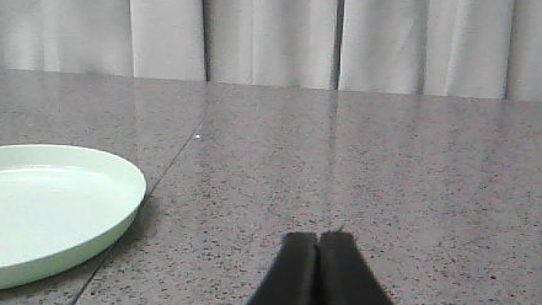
The remaining forward travel before the fingers are even with the plate is 25.8 centimeters.
The TCP must translate sideways to align with the plate, by 19.7 centimeters left.
